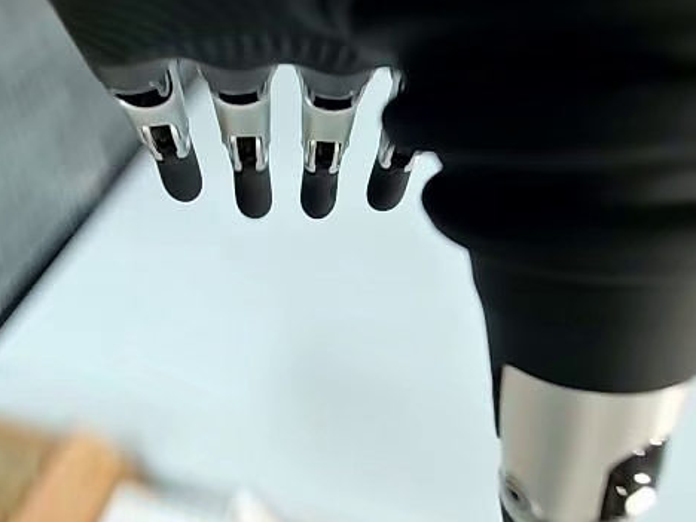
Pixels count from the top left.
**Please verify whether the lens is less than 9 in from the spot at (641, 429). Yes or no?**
Yes

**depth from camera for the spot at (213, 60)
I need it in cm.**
9.0 cm or so.

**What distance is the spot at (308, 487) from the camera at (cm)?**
Somewhere near 40.9 cm.

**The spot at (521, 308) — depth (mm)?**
Roughly 101 mm.

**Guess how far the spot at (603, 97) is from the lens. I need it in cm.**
Roughly 7.1 cm from the viewpoint.

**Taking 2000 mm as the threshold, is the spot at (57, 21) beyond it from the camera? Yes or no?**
No

